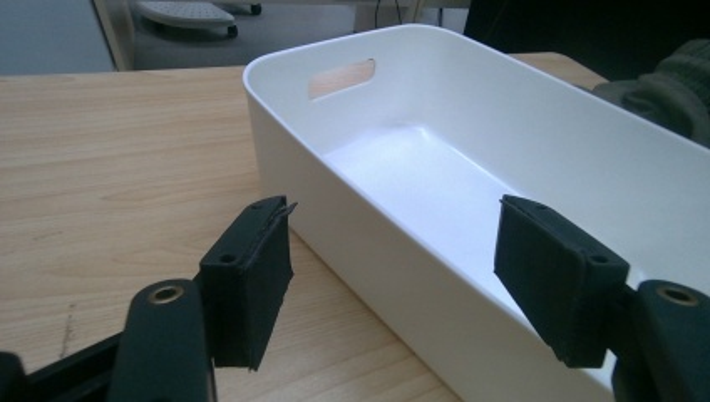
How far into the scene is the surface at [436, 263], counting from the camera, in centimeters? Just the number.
13.6
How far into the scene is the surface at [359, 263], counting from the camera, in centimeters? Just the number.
19.6
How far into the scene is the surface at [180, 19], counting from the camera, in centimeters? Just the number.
165.9
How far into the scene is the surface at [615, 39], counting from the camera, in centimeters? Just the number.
107.4
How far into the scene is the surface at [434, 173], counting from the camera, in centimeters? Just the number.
32.2
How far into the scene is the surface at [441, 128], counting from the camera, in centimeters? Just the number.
35.5
